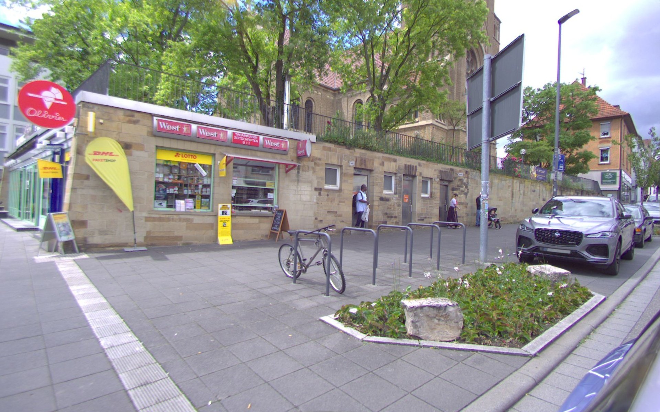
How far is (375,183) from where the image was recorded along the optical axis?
44.6 feet

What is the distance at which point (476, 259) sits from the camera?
8203 mm

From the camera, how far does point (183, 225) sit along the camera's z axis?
936 cm

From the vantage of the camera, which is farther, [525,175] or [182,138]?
[525,175]

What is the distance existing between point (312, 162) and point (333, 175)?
115cm

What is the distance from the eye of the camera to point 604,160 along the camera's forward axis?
43.0 metres

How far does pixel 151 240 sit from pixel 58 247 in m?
1.95

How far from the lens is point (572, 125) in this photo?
39.7 m

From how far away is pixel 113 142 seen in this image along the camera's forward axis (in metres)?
8.12

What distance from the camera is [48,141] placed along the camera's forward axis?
11.4 metres

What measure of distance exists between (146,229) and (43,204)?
719 centimetres

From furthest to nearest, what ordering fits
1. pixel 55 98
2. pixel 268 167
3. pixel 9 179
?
pixel 9 179 > pixel 268 167 > pixel 55 98

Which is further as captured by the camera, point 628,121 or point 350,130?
point 628,121

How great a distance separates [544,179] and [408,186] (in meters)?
13.5

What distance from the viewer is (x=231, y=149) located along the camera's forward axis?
10.1 m

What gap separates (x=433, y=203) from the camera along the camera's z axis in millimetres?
15705

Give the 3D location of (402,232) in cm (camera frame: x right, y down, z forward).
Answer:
(297, 113, 1320)

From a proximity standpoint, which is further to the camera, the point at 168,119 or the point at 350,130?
the point at 350,130

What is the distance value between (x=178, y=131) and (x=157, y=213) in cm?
217

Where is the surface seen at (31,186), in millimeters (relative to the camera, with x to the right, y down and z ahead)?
(-12653, -625, 14680)

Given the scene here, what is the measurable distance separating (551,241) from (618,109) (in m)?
48.3

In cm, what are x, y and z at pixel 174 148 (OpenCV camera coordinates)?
(-415, -142, 937)

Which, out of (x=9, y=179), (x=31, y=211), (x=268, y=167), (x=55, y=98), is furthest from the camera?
(x=9, y=179)
